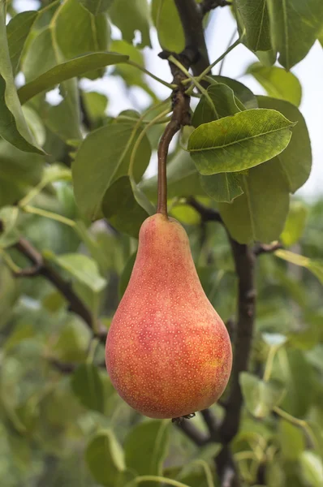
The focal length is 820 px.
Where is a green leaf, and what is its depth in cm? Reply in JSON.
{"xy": [68, 72], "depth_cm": 45.6}
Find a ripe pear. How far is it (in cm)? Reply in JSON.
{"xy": [167, 330], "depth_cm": 40.1}
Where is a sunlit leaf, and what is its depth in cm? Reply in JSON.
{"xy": [239, 141], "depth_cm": 41.2}
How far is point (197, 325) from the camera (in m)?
0.406
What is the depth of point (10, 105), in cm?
40.7
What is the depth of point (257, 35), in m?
0.422
